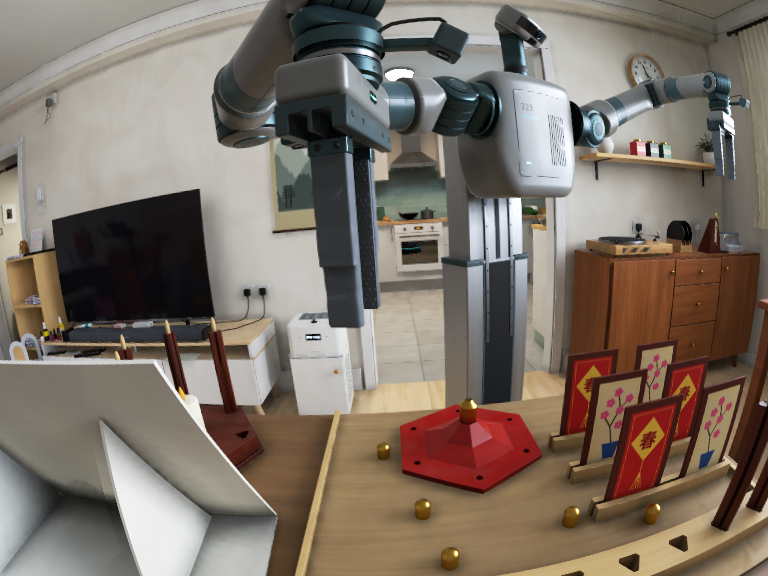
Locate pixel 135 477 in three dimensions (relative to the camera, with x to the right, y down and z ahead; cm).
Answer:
(-20.8, 15.8, 25.3)

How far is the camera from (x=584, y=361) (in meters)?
0.443

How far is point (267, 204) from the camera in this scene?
7.000 feet

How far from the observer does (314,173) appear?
0.244 meters

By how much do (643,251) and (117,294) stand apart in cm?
303.6

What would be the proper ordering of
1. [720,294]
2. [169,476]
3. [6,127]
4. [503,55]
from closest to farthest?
[169,476], [503,55], [720,294], [6,127]

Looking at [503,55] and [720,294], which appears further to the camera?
[720,294]

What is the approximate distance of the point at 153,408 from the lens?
22.1cm

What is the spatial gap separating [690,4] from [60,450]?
3.334 metres

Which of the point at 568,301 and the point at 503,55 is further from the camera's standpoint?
the point at 568,301

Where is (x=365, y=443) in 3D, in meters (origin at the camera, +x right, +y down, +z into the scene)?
(-0.027, 0.226, 0.534)

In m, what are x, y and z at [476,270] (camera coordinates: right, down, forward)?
(0.247, -0.047, 1.020)

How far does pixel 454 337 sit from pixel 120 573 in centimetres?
97.9

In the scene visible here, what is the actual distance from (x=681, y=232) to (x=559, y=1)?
155.4cm

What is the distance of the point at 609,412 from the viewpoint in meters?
0.381

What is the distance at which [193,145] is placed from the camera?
2.061m

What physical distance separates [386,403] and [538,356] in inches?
47.04

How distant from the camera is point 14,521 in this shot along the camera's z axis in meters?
0.257

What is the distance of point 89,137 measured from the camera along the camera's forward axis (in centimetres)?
203.7

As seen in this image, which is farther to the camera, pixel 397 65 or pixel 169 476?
pixel 397 65

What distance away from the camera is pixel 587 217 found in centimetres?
211.3

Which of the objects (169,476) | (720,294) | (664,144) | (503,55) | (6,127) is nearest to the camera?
(169,476)

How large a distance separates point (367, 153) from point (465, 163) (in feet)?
2.161
